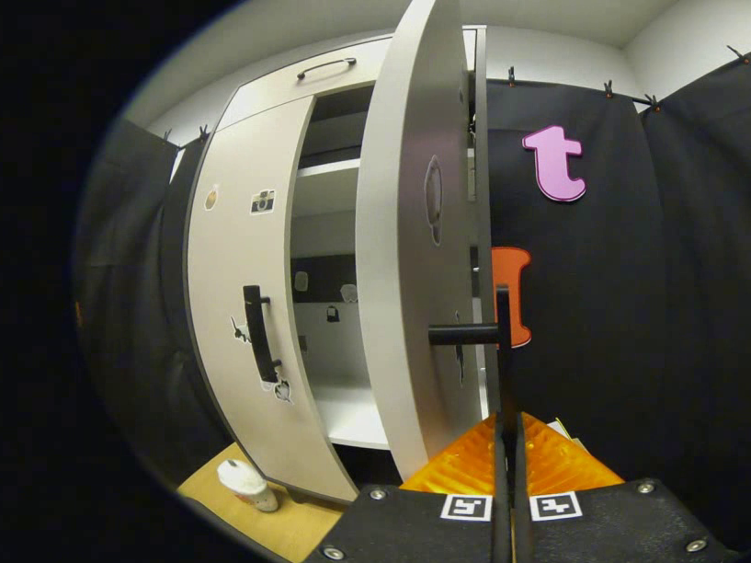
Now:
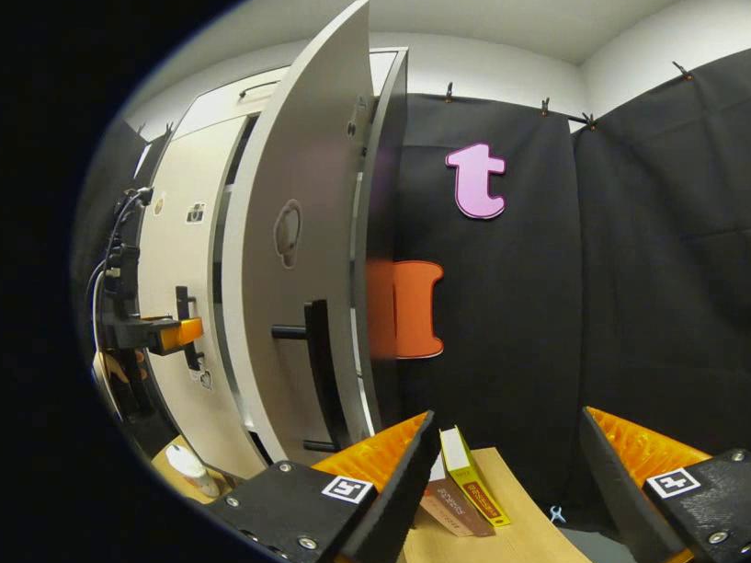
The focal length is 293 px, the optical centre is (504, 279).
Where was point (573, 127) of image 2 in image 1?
[638, 109]
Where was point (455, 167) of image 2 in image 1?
[533, 150]
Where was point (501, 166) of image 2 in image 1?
[578, 148]
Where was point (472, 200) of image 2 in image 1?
[553, 182]
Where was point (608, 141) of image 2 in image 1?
[678, 122]
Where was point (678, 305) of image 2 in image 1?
out of view
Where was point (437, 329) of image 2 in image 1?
[525, 317]
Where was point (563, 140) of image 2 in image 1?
[632, 122]
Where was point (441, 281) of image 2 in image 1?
[528, 267]
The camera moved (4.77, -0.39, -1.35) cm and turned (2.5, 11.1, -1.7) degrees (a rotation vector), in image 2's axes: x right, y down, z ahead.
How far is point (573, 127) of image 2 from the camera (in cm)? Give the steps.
In image 1: (638, 109)
Lens distortion: too large to triangulate
Depth by eye ~ 56.5 cm
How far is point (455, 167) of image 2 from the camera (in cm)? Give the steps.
In image 1: (533, 150)
Lens distortion: too large to triangulate
Depth by eye ~ 43.3 cm
